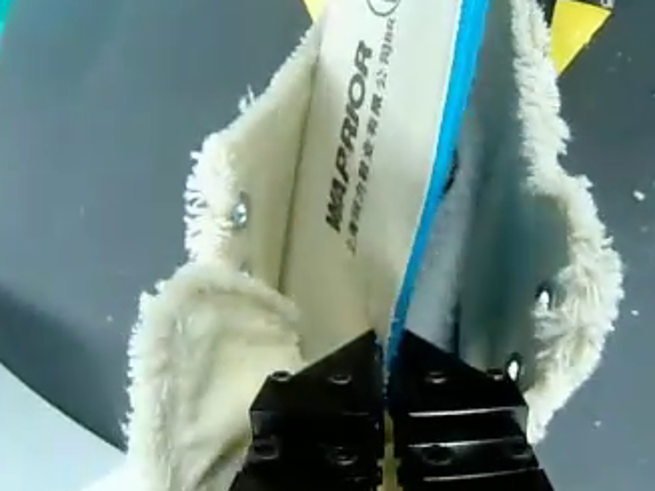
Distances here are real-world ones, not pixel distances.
[request] What's the length of the vector from the point at 627,63 to the point at 629,5?
[reply] The distance is about 0.030 m.
[request] What's the z-distance of the point at 627,63 from the camera?
[reply] 0.131 m from the camera.
[request] The point at 511,465 vs the point at 83,103: is the first one nearer the camera? Reply YES or NO.
[reply] YES
[request] Which one is deeper in the image, the point at 127,397 or the point at 629,5?
[reply] Probably the point at 127,397.
